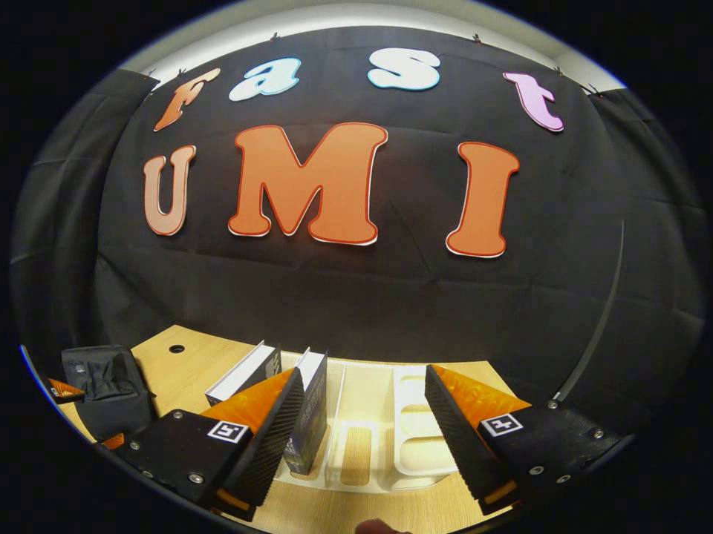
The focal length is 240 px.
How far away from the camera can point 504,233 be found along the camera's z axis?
0.455 meters

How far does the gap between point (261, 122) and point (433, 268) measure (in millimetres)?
557

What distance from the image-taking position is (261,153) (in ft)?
1.471

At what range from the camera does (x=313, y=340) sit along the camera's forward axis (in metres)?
0.612

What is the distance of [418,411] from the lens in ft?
0.862

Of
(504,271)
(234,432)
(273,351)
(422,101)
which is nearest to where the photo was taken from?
(234,432)

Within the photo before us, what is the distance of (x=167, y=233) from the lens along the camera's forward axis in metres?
0.543

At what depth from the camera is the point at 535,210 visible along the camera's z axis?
43.0 cm

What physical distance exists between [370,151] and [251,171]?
267 mm

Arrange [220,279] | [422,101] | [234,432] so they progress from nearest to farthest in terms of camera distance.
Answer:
1. [234,432]
2. [422,101]
3. [220,279]

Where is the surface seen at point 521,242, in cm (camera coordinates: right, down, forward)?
(38.3, -6.9, 45.7)

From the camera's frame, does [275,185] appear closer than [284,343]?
Yes

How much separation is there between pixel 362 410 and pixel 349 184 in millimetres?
502

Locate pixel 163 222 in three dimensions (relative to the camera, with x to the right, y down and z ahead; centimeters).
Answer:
(-58.7, -15.9, 53.4)

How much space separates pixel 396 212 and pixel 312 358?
1.132ft

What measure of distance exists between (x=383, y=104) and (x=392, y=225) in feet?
1.041

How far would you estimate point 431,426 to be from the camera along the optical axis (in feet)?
0.780

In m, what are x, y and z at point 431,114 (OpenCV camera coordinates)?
(0.163, -0.377, 0.396)

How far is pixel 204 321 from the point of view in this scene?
0.641 meters

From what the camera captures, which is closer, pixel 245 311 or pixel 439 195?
pixel 439 195

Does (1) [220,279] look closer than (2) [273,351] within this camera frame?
No

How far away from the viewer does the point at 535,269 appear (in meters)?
0.473

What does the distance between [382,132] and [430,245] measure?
28.9cm
